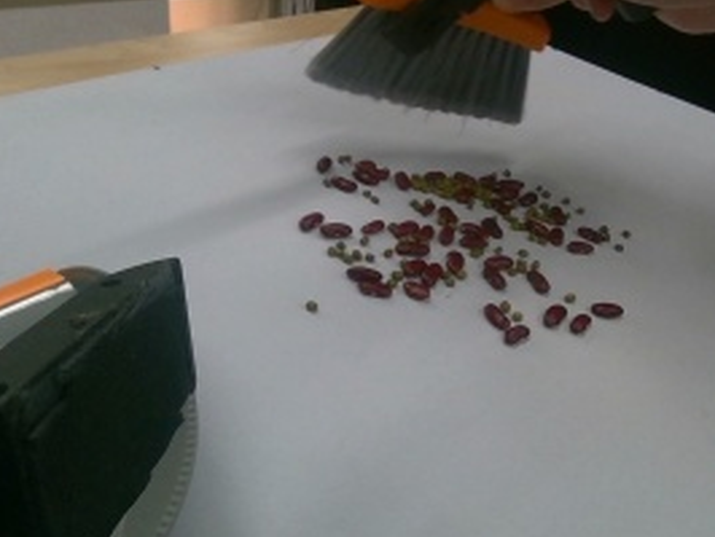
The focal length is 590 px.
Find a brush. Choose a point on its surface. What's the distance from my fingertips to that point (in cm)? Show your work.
Where the fingertips would meet: at (468, 278), depth ≈ 11.2 cm
Brush: at (431, 52), depth ≈ 33.6 cm
Forward = object depth − fingertip depth = 33.6 − 11.2 = 22.4 cm
Right of the fingertips ≈ -0.1 cm
Down from the fingertips ≈ -12.7 cm
Total distance = √(forward² + right² + down²) = √(22.4² + (-0.1)² + (-12.7)²) = 25.7 cm
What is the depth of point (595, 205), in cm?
37.7
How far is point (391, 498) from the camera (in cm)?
19.3
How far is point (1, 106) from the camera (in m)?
0.340
